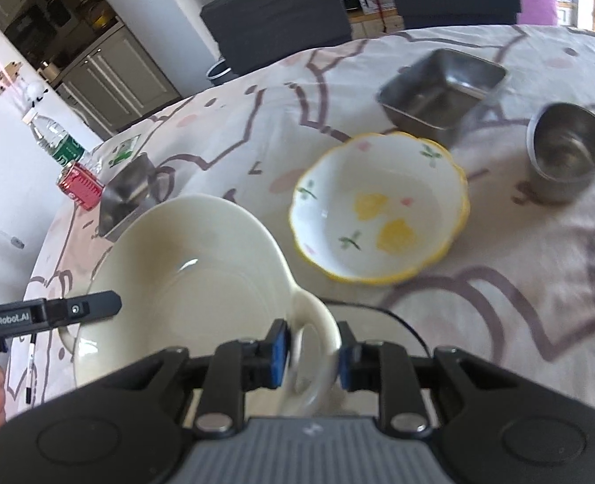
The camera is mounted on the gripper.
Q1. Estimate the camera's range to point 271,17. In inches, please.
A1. 31.4 inches

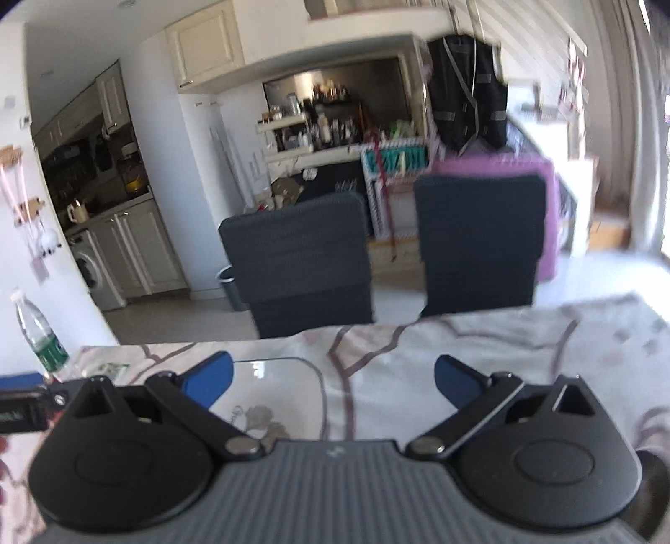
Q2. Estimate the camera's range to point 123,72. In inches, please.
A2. 58.7 inches

